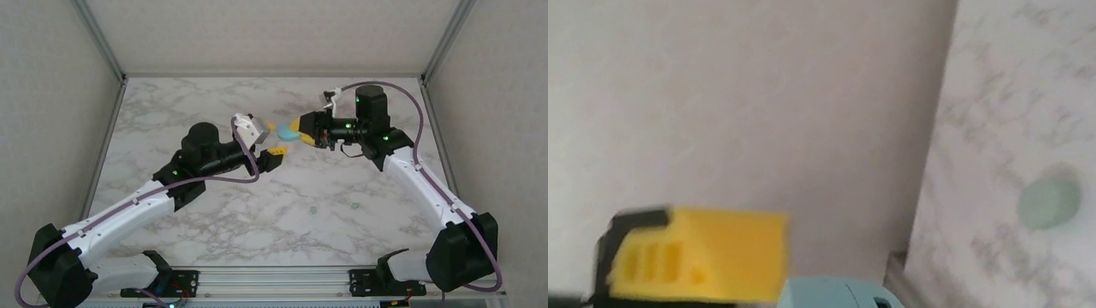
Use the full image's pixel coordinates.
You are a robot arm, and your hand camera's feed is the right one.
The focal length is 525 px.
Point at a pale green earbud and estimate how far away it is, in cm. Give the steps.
Location: (1049, 198)
Endpoints: (1022, 222), (1077, 181)
Apparent size = √((1077 - 1022)² + (222 - 181)²) = 69 px
True size ≈ 6.2 cm
Distance from the camera = focal length · true size / apparent size = 525 · 6.2 / 69 = 47.2 cm
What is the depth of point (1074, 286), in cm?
44.7
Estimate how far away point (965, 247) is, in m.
0.627
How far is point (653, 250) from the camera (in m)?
0.154
